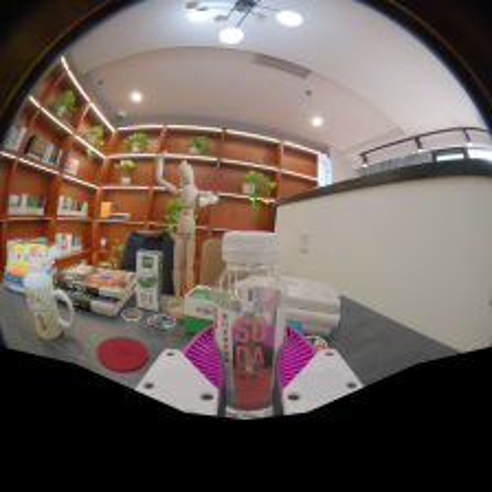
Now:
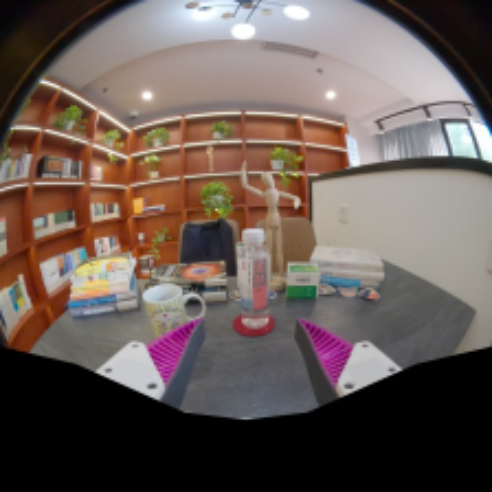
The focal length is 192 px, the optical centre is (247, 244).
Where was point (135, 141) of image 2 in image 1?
[116, 143]
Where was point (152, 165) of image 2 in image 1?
[126, 171]
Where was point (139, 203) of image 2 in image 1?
[107, 207]
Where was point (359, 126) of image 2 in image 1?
[342, 158]
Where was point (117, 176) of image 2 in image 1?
[92, 175]
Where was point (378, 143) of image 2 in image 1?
hidden
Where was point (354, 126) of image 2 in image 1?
[337, 158]
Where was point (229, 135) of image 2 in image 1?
[206, 151]
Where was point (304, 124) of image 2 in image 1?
[284, 150]
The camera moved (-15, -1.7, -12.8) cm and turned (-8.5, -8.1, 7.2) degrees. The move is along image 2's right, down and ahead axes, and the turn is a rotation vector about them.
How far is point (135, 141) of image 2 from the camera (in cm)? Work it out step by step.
In image 1: (116, 143)
Lens distortion: too large to triangulate
Depth by eye: about 201.4 cm
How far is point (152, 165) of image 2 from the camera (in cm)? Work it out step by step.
In image 1: (126, 171)
Lens distortion: too large to triangulate
Depth by eye: about 213.9 cm
